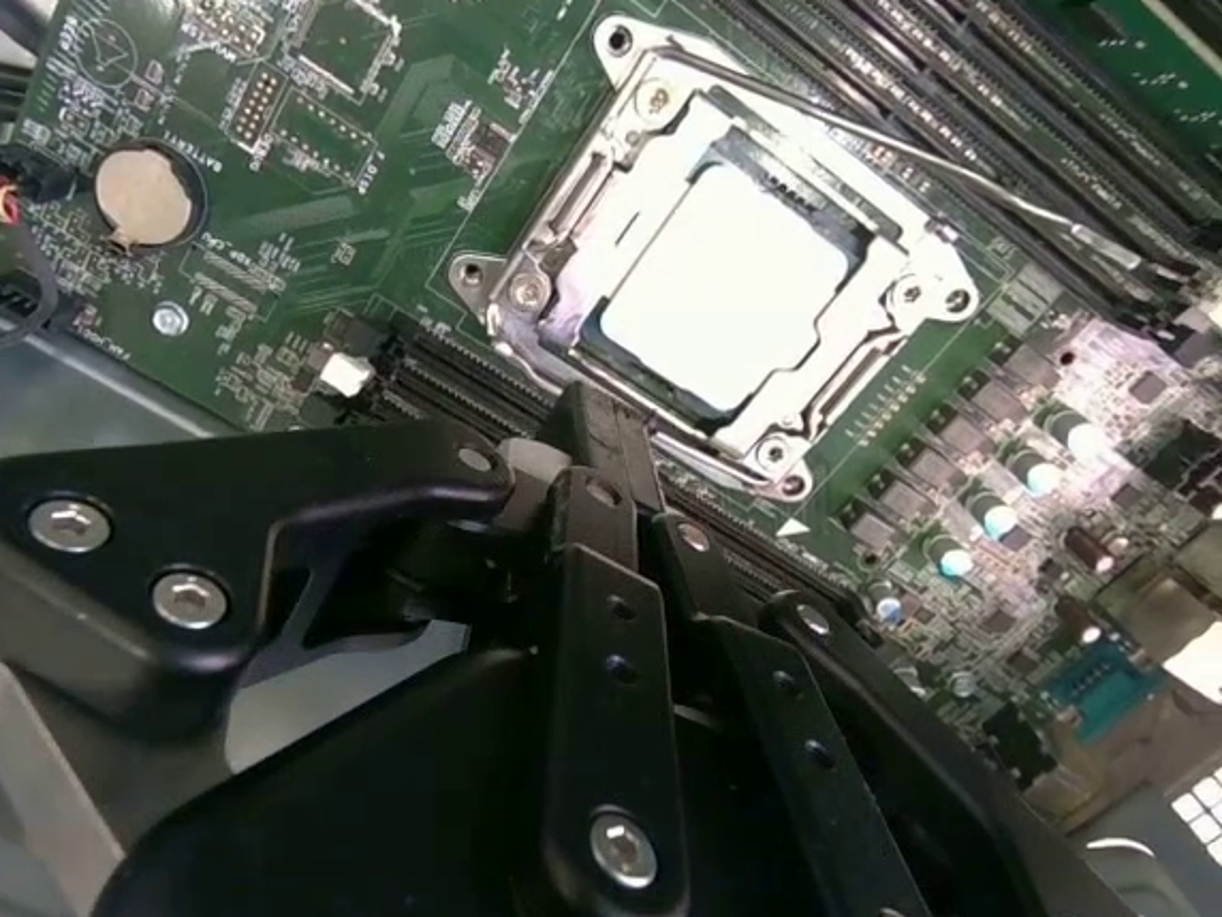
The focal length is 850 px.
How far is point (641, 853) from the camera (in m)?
0.063
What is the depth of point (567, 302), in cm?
18.5
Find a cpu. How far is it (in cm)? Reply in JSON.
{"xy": [735, 289], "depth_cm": 18.3}
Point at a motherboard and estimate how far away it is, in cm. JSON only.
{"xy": [392, 120], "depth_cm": 17.6}
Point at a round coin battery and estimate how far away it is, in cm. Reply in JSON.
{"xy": [144, 195], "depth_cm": 17.7}
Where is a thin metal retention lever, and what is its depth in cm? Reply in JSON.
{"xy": [966, 174], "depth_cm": 17.6}
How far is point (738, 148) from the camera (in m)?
0.174
